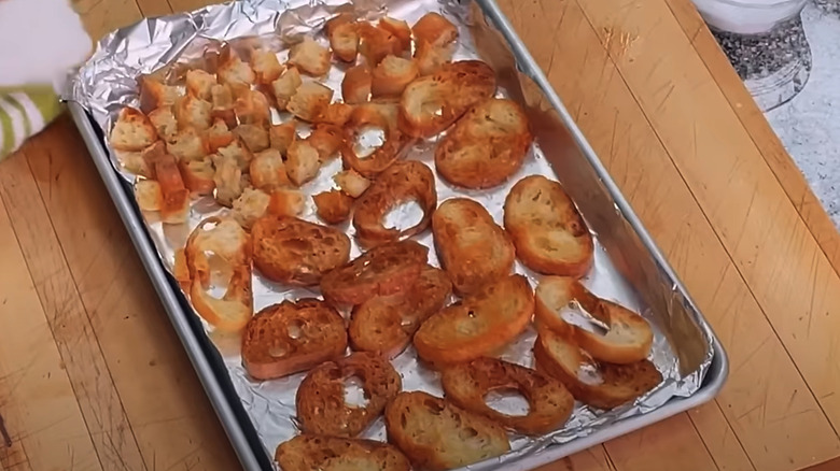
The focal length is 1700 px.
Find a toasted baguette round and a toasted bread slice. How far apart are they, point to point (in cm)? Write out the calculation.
Toasted baguette round: pixel (592, 372), depth ≈ 107.3 cm
Toasted bread slice: pixel (514, 379), depth ≈ 105.3 cm
Gap in the image plane ≈ 5.1 cm
Depth gap = 107.3 - 105.3 = 2.0 cm
Total distance = √(gap in the image plane² + depth gap²) = √(5.1² + 2.0²) = 5.5 cm
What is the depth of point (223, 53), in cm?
120.6
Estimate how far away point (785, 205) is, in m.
1.176
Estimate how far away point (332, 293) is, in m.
1.088
